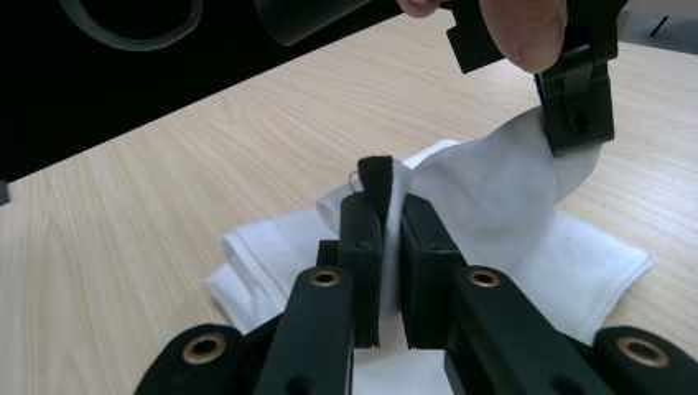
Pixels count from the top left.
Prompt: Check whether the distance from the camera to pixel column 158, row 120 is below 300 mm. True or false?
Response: false

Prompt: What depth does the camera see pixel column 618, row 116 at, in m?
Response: 0.279

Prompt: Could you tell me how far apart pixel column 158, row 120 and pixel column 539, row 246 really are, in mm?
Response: 381

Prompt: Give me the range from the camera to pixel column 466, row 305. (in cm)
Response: 6.4

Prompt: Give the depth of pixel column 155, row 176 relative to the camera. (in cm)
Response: 31.0

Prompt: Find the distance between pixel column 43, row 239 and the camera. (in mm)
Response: 271

